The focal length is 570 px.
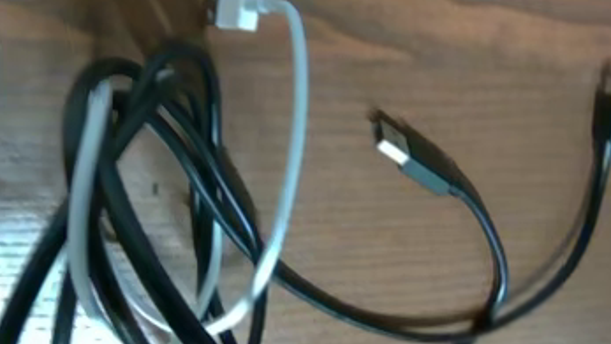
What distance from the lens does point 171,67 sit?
6.98 inches

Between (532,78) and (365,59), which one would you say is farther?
(532,78)

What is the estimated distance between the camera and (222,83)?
187 millimetres

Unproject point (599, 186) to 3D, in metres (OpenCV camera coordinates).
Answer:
(0.121, 0.006, 0.256)

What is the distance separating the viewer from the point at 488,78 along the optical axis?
226 millimetres

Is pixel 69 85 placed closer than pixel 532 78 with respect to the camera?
Yes

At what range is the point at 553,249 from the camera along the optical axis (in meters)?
0.258

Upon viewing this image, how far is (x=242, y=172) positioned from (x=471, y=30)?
98 mm

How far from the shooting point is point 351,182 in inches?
8.41

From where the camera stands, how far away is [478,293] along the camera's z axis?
0.248 metres

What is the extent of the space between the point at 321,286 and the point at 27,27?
136 mm

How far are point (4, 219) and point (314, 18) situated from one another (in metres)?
0.120

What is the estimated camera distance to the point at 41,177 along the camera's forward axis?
17.1 cm

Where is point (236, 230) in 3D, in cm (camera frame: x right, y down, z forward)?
(-2.3, 1.9, 18.8)

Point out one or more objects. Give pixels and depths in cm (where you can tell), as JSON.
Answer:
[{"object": "black cable", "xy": [500, 263]}, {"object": "white plug", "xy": [235, 6], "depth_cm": 17.5}]

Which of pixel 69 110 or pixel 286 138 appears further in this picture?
pixel 286 138

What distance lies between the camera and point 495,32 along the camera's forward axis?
0.222m

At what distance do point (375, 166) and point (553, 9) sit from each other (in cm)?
9.0
